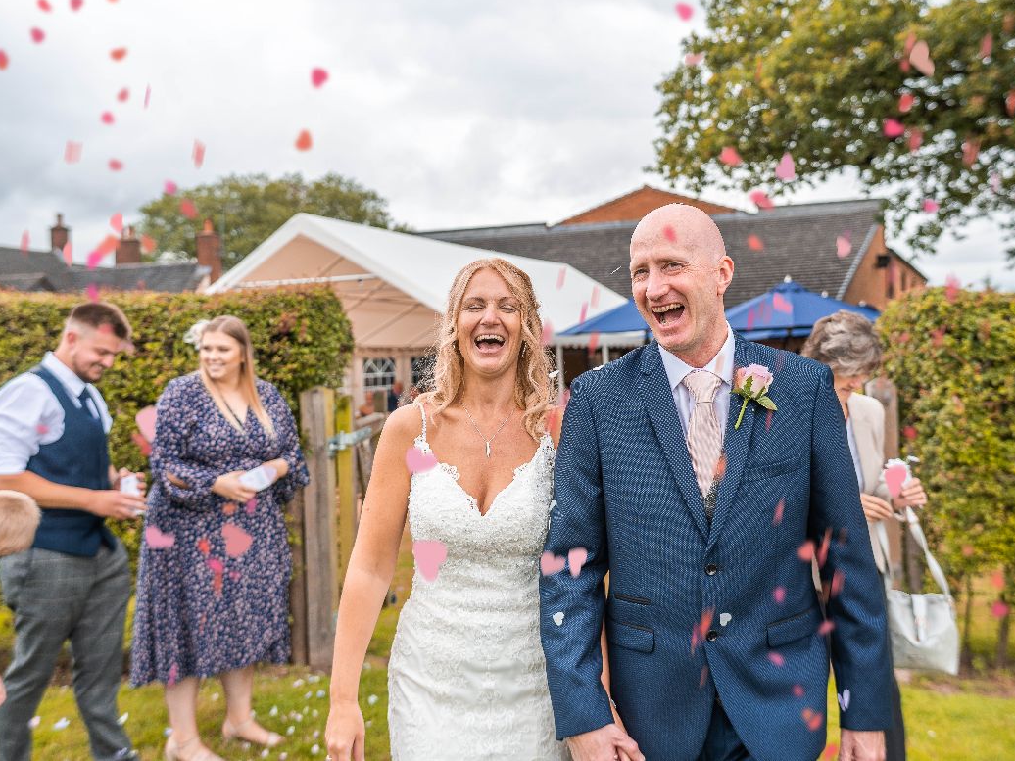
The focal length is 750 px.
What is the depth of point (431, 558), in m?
2.24
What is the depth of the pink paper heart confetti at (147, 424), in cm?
502.3
